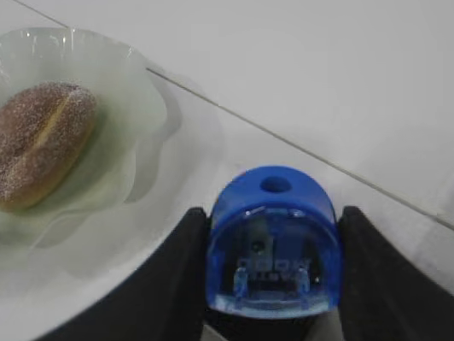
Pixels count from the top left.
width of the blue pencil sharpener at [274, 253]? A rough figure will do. The span of the blue pencil sharpener at [274, 253] from edge to edge is 3 cm.
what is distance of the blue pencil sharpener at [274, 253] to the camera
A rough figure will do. The range from the camera to the blue pencil sharpener at [274, 253] is 11 cm.
